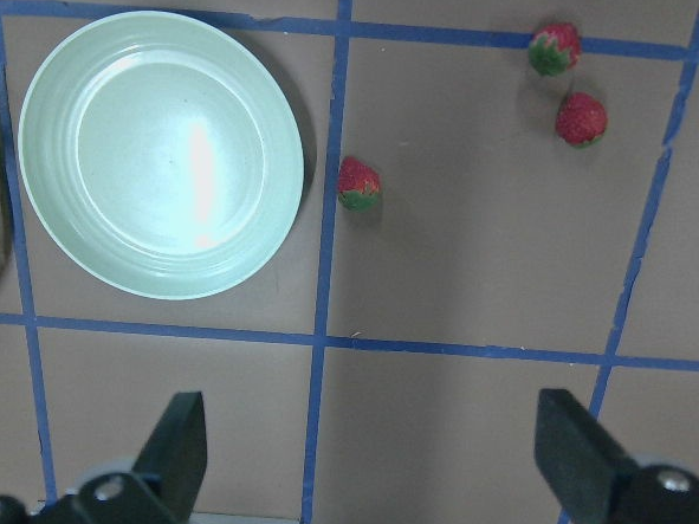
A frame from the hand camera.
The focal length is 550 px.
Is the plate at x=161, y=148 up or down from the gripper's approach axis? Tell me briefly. The gripper should go up.
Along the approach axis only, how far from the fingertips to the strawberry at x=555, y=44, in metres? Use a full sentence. Counting only the direction the gripper points, the strawberry at x=555, y=44 is ahead of the jaw tips by 0.222 m.
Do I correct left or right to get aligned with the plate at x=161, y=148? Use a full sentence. In the photo, the plate is found to the left of the gripper.
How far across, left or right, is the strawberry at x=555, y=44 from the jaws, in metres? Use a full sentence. The left-right offset of the strawberry at x=555, y=44 with respect to the end effector is 0.125 m to the right.
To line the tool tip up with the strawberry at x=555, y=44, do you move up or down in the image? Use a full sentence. As shown by the wrist cam, the gripper reaches the strawberry at x=555, y=44 in aim by moving up.
